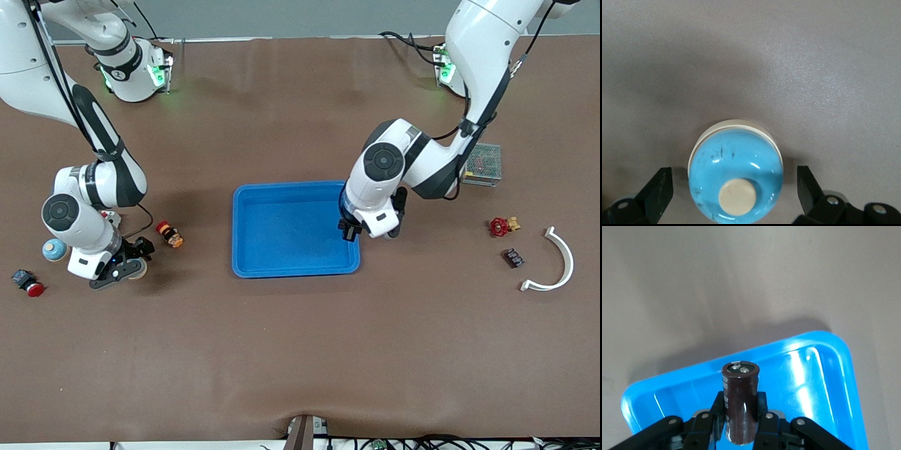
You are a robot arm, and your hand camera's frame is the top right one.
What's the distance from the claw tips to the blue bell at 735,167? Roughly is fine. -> 0.05 m
